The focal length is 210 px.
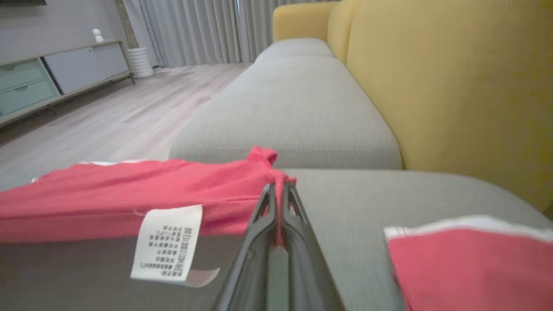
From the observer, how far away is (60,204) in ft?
0.559

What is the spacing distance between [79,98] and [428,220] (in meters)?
3.154

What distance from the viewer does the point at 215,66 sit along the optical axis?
10.241 feet

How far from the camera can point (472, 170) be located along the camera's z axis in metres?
0.379

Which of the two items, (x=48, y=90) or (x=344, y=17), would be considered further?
(x=48, y=90)

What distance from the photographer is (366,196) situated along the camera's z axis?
27.2cm

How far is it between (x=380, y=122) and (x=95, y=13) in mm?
3408

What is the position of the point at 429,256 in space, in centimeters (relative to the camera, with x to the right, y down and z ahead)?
(11.7, 6.5, 16.0)

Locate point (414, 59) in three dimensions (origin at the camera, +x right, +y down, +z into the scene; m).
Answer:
(0.299, -0.245, 0.453)

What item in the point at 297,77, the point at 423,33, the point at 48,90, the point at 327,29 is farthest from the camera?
the point at 327,29

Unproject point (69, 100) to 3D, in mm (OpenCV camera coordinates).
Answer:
(-2232, -778, 2198)

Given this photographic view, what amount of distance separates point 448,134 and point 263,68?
820mm

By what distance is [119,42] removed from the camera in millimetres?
2301

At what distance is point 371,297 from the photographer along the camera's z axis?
0.547 ft

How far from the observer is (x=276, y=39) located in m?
2.330

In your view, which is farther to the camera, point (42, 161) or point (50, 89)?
point (50, 89)

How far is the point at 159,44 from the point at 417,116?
3988 millimetres

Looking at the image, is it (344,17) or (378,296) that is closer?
(378,296)

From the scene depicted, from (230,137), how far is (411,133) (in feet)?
1.306

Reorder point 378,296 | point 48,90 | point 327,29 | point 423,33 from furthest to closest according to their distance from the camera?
point 327,29 → point 48,90 → point 423,33 → point 378,296

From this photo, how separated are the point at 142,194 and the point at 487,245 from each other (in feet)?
0.904

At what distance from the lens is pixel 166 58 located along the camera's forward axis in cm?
335.1

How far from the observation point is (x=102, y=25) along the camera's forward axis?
7.879ft
